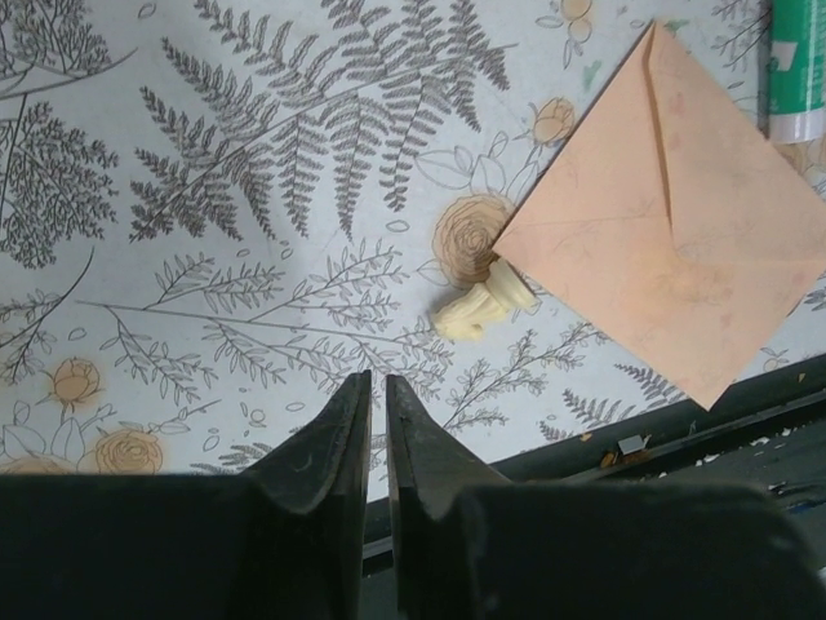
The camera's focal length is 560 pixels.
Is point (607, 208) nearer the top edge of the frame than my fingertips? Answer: yes
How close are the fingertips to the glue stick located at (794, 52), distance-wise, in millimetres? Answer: 225
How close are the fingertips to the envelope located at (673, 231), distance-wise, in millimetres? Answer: 178
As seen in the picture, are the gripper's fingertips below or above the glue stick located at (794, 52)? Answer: below
